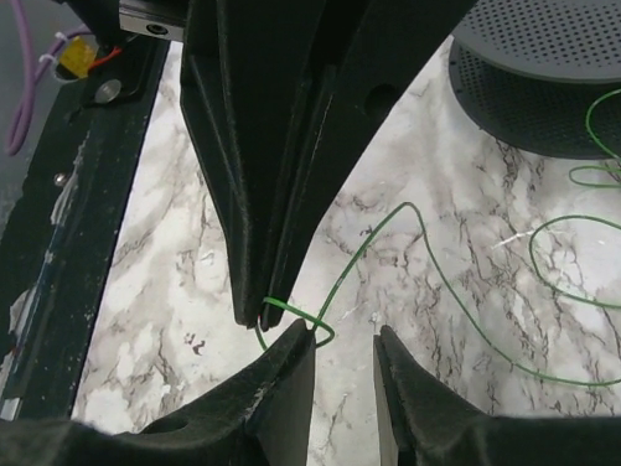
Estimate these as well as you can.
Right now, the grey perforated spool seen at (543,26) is 22.7 centimeters from the gripper tips.
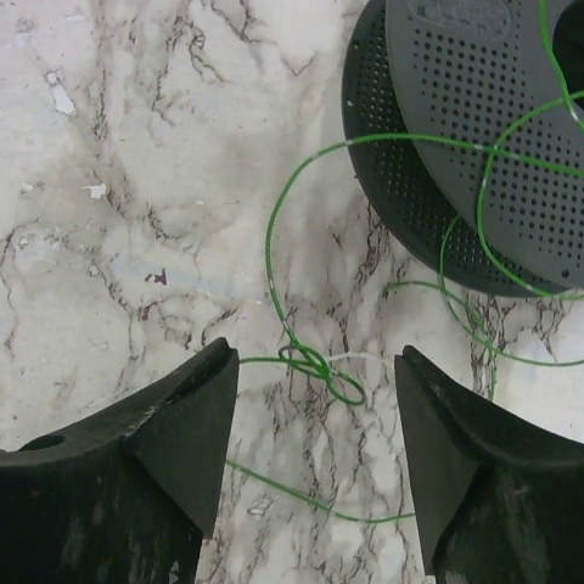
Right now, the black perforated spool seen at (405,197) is 12.5 centimeters from the gripper tips.
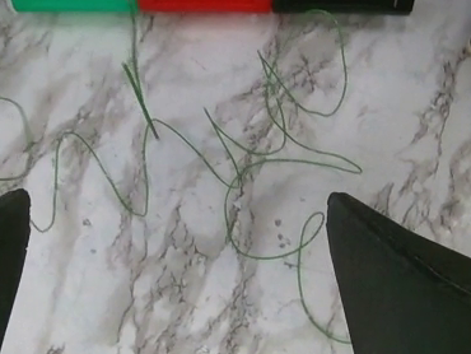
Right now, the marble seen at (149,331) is 30.1 centimeters from the gripper tips.
